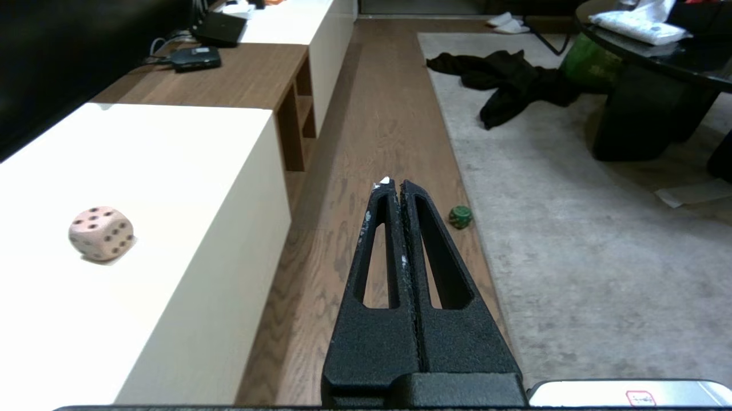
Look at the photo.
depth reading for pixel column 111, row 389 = 12.5 inches
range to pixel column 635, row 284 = 34.5 inches
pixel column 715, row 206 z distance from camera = 42.3 inches
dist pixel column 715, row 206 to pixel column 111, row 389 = 58.3 inches
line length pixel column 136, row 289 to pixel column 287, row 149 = 24.8 inches
